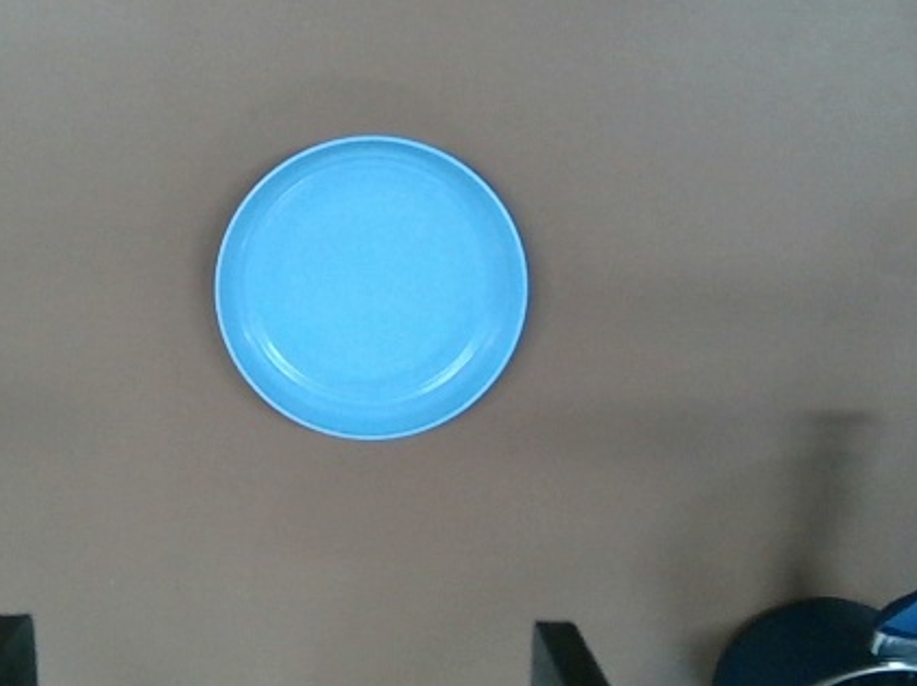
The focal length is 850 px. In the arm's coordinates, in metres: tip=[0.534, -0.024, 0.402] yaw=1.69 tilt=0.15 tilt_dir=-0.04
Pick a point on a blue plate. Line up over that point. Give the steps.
Blue plate: at (373, 288)
Where the gripper would land: (338, 268)
Offset right in the picture ≈ 0.023 m
Offset up in the picture ≈ -0.013 m
Picture right, in the arm's axes = (cos(yaw), sin(yaw)) = (cos(1.69), sin(1.69)) = (-0.119, 0.993)
Picture up, in the arm's axes = (-sin(yaw), cos(yaw)) = (-0.993, -0.119)
Move = offset right · picture right + offset up · picture up = 0.023 · (-0.119, 0.993) + (-0.013) · (-0.993, -0.119) = (0.010, 0.024) m
Target = tip + move = (0.534, -0.024) + (0.010, 0.024) = (0.544, 0.000) m
Length of the move = √(0.010² + 0.024²) = 0.026 m
Lined up before the move (within 0.02 m)? 0.026 ≥ 0.02, so no
